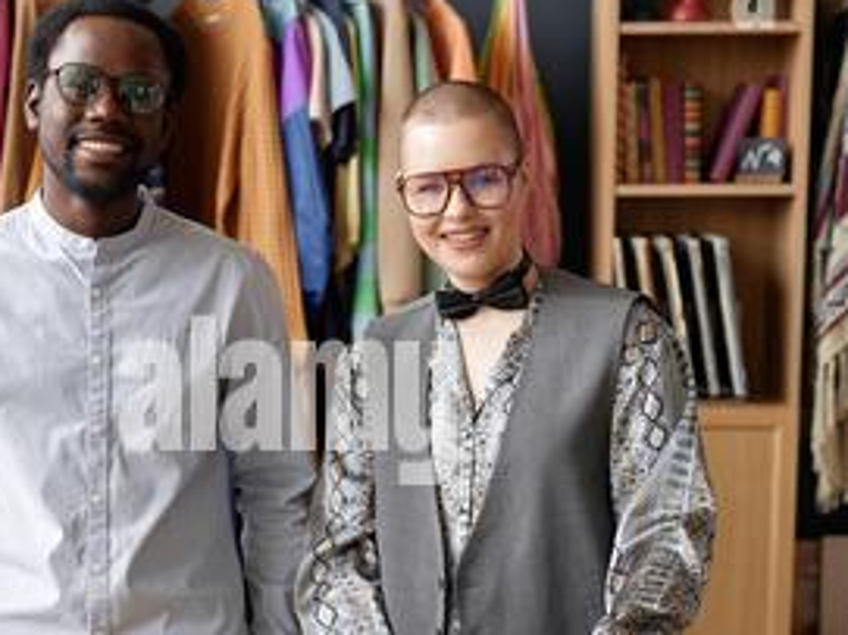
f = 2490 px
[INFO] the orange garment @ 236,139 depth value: 4.79 m
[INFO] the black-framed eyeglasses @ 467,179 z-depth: 2.93 m
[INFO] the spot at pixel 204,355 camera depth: 3.22 m
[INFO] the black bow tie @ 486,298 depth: 3.00 m
